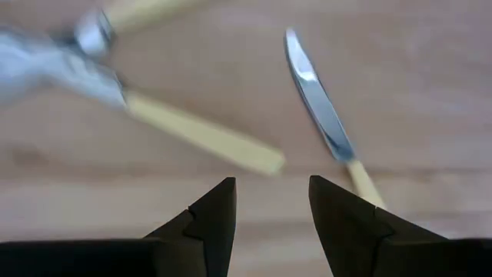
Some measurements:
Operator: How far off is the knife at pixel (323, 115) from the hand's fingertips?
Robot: 88 mm
